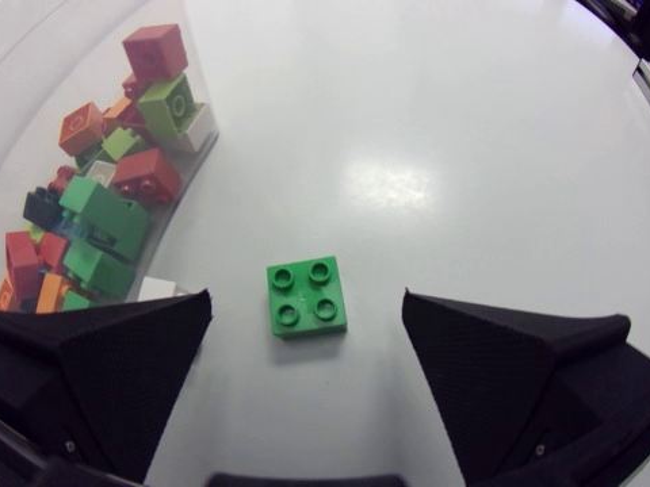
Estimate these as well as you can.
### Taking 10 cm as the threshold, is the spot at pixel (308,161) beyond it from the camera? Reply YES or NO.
YES

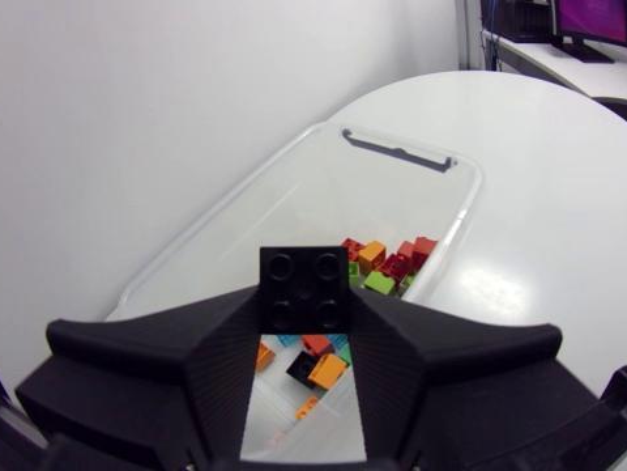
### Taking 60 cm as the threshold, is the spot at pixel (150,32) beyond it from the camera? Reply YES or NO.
NO

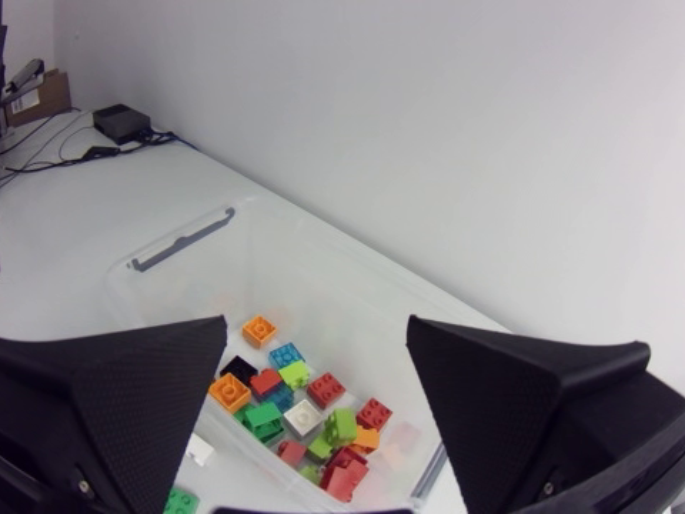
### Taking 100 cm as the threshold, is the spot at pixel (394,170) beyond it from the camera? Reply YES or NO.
NO

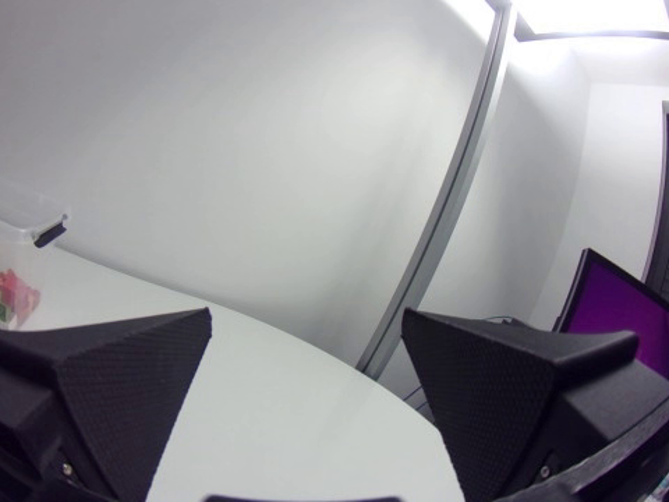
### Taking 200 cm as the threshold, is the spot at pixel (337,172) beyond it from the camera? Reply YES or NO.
NO

